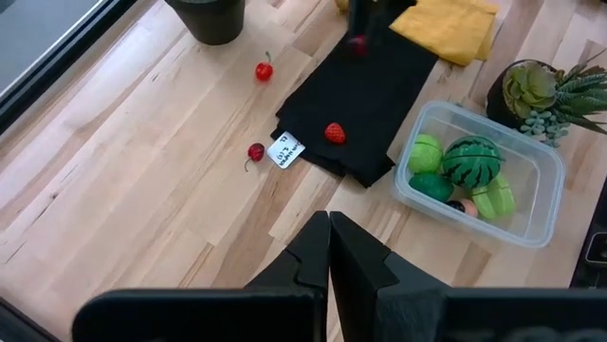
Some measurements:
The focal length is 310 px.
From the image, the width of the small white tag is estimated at 4.3 centimetres.
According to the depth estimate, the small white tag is 41.1 centimetres from the camera.
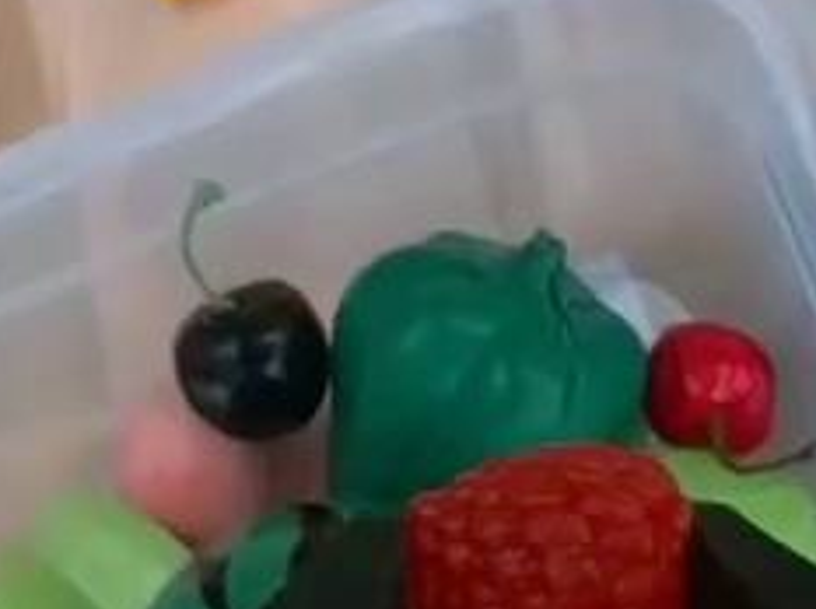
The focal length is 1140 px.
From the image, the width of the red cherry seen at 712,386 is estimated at 1.7 centimetres.
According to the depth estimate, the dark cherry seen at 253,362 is 16.4 centimetres from the camera.
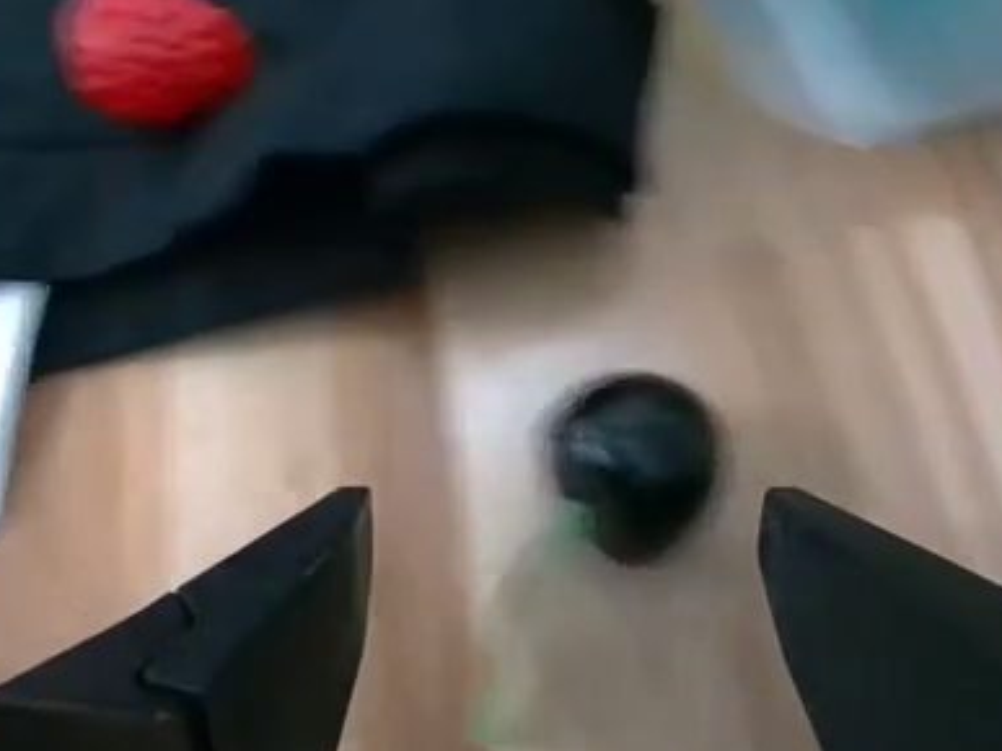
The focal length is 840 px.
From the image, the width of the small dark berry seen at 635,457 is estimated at 2.2 centimetres.
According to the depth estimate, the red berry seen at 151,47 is 13.4 centimetres from the camera.
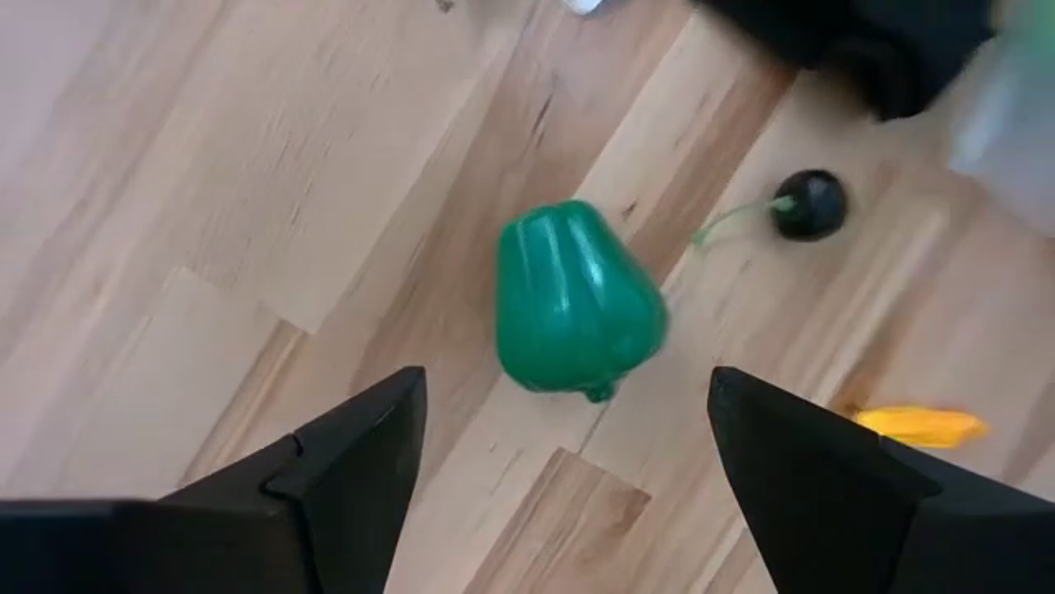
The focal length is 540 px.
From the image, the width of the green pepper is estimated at 4.7 centimetres.
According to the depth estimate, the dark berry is 17.4 centimetres from the camera.
